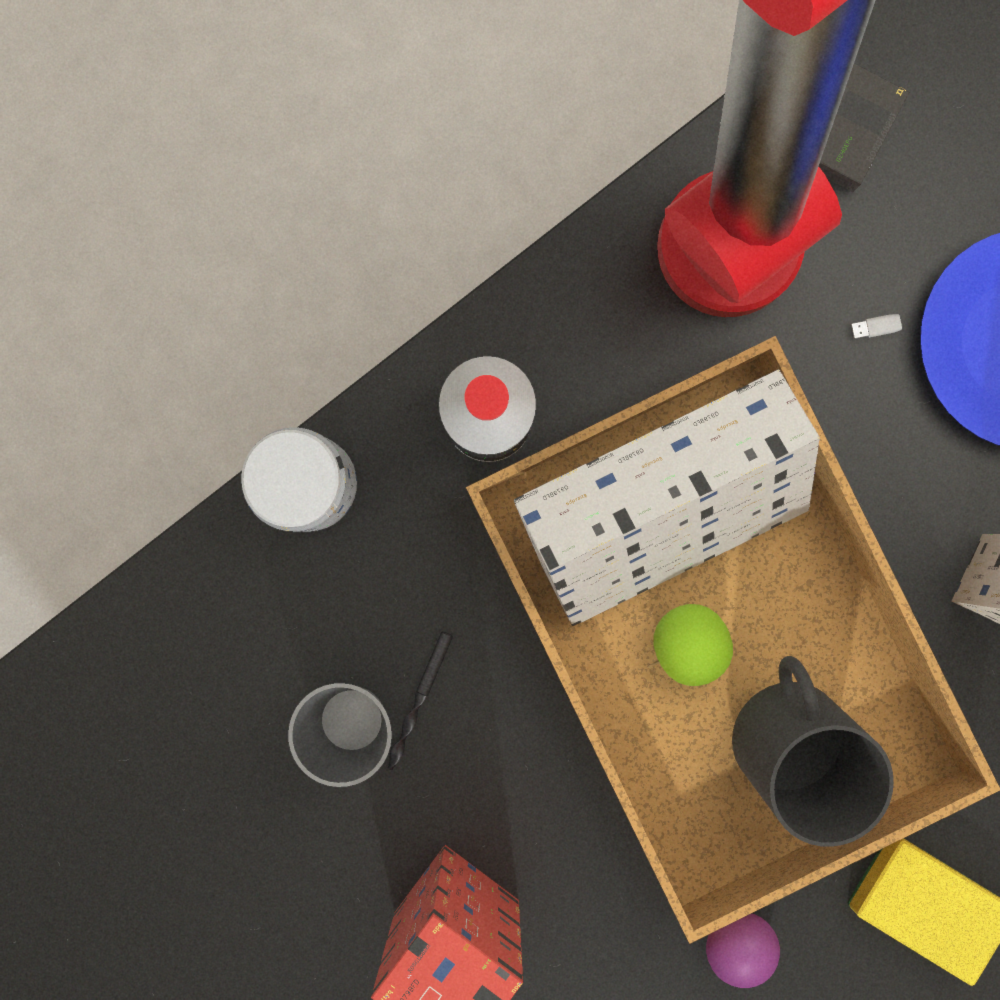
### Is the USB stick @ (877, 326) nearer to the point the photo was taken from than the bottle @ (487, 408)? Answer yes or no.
no

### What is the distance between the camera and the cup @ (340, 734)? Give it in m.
1.165 metres

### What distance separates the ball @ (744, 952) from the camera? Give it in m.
1.110 metres

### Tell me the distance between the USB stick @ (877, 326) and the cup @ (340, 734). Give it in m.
0.540 metres

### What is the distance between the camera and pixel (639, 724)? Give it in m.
1.166 metres

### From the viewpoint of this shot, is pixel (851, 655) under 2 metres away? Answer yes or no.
yes

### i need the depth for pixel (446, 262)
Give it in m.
2.122 metres

